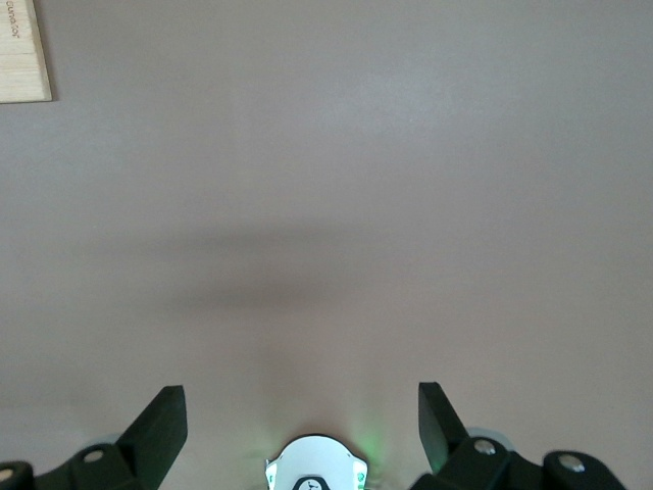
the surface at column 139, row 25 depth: 57cm
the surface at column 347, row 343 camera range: 68cm
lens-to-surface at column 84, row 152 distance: 62cm
